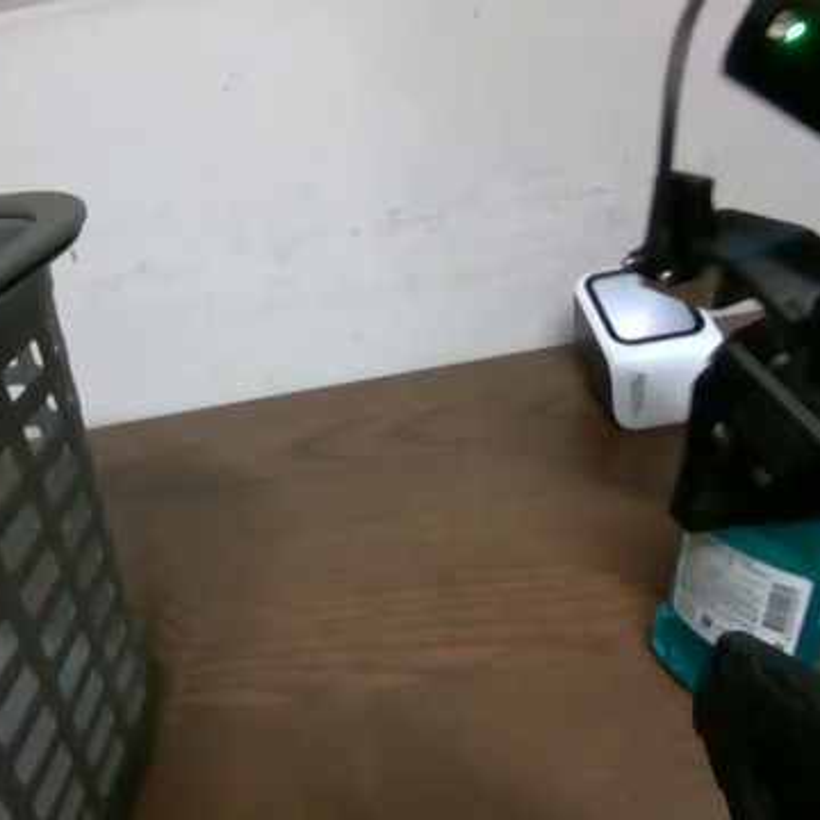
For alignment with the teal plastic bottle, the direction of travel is right.
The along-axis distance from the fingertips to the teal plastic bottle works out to 173mm.
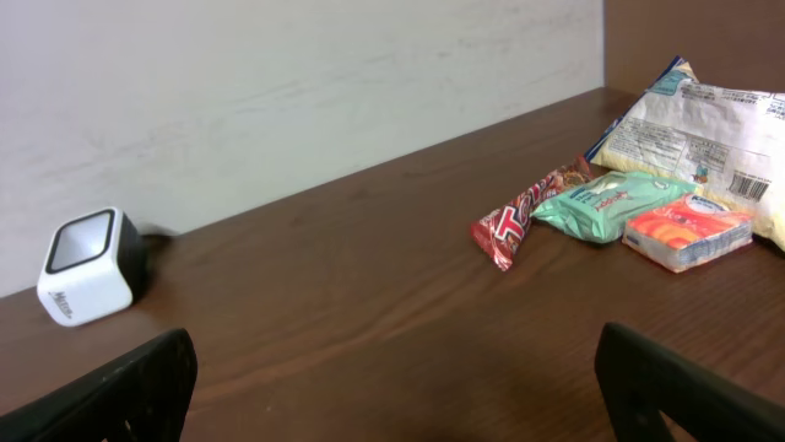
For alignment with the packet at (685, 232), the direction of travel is right.
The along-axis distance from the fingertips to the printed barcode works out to 215mm.
